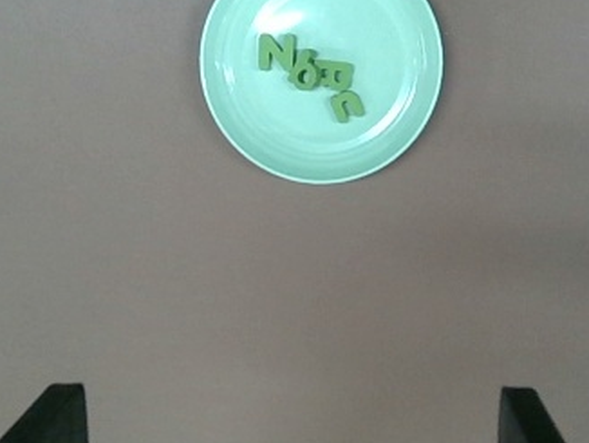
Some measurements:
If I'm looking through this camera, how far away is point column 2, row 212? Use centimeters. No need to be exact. Estimated at 65 cm.
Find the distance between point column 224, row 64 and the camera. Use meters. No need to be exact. It's 0.58 m away.
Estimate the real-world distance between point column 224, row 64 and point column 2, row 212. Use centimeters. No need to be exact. Around 25 cm, point to point.
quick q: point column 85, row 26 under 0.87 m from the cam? Yes
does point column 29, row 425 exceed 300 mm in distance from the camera No
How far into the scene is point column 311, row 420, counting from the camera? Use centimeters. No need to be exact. The depth is 68 cm.
